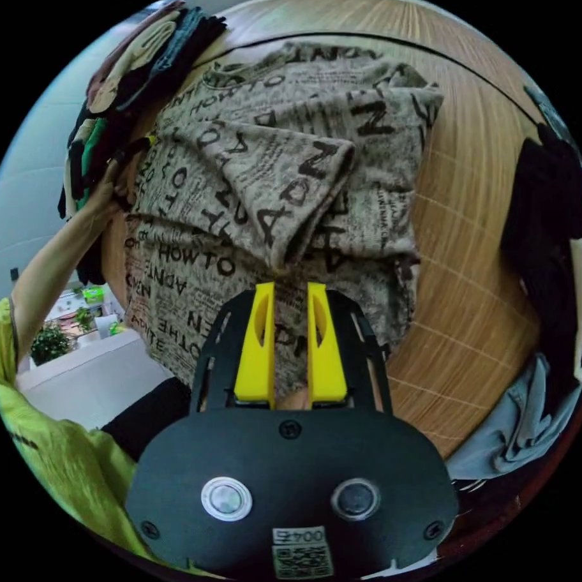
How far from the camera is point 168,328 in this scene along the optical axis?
1.207 feet

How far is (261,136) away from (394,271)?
0.229m

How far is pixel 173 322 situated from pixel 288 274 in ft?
1.029

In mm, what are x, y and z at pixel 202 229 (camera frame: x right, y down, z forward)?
(-131, -91, 237)

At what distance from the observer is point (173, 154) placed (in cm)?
25.5

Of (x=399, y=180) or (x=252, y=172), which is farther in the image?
(x=252, y=172)

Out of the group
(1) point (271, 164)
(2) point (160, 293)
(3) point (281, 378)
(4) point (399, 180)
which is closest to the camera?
(4) point (399, 180)

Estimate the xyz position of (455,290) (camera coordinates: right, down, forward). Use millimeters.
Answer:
(190, -3, 153)

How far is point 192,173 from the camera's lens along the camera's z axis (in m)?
0.242

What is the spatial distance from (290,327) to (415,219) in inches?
8.03

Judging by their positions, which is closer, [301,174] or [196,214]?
[301,174]

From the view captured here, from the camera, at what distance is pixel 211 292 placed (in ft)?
0.928

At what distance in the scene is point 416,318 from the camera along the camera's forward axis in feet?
0.578

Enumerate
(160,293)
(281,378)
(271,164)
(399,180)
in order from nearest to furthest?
1. (399,180)
2. (271,164)
3. (281,378)
4. (160,293)

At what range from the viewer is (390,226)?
0.147 metres

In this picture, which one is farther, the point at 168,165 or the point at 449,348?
the point at 168,165

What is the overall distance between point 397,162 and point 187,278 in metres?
0.359

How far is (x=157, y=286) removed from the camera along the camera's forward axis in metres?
0.353

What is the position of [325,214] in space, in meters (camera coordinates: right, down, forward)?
(0.036, -0.082, 0.179)

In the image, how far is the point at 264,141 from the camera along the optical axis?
7.06 inches

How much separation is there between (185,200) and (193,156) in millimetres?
84

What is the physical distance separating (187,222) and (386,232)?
0.282 m

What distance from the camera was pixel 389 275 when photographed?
0.169 m
